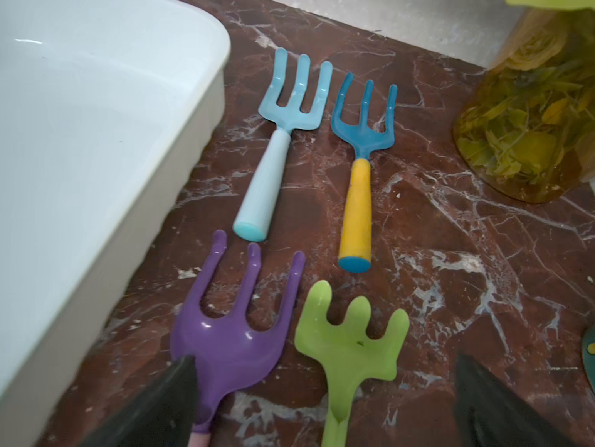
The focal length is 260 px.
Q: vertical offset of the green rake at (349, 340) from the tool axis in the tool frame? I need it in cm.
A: down: 6.2 cm
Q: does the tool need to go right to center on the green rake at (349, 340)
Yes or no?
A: yes
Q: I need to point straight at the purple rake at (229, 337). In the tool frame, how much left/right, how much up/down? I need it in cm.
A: left: 6.3 cm, down: 5.5 cm
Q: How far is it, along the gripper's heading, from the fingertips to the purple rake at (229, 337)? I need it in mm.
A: 58 mm
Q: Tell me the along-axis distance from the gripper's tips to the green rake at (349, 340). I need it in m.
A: 0.062 m
